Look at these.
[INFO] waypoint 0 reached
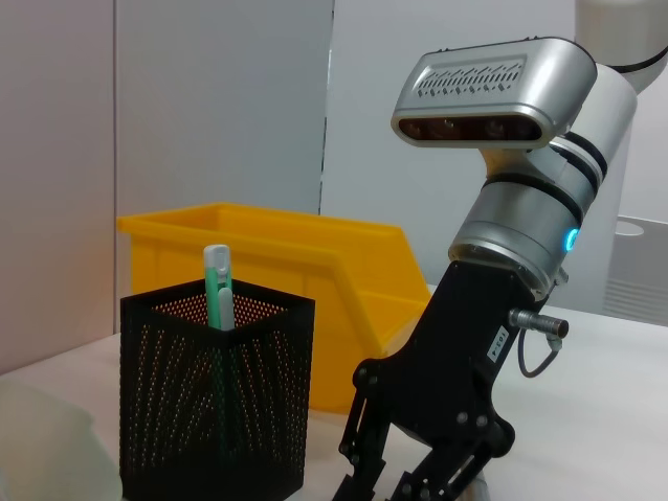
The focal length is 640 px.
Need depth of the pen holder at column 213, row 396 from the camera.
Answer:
0.296 m
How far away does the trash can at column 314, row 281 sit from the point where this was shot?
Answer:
0.431 m
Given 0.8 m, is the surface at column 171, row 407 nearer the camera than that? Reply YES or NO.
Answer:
YES
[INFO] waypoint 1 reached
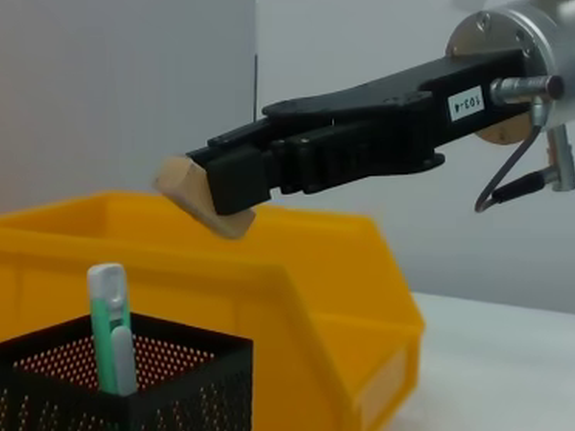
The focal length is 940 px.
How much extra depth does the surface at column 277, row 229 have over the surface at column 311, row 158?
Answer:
0.227 m
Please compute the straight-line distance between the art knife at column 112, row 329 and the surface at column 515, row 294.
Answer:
0.620 m
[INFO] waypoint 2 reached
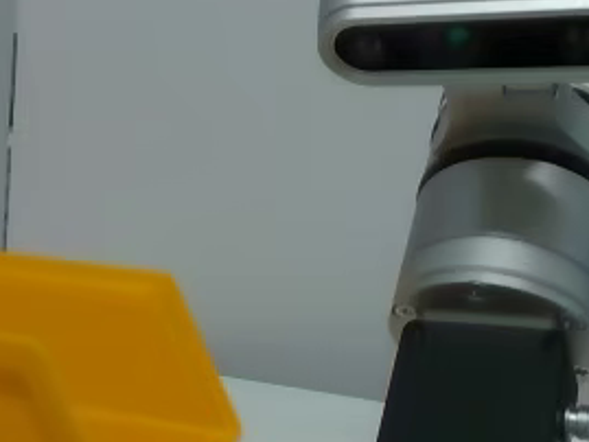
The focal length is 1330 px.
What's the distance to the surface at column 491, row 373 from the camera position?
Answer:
0.336 m
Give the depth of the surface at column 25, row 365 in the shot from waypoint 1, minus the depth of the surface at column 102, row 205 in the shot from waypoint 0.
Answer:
-0.202 m
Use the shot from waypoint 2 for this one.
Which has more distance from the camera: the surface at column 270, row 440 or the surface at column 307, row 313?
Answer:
The surface at column 307, row 313
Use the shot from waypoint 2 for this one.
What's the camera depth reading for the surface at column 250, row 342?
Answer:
0.926 m
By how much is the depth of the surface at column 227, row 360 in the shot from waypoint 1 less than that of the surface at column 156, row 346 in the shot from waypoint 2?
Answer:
0.207 m
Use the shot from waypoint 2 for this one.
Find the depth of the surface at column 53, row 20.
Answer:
0.901 m
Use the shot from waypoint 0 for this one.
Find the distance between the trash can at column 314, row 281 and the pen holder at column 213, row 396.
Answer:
0.149 m
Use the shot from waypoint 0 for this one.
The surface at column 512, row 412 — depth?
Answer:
0.484 m
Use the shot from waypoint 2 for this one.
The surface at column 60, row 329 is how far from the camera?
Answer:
0.543 m
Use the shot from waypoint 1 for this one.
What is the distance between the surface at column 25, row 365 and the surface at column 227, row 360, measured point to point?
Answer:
0.076 m
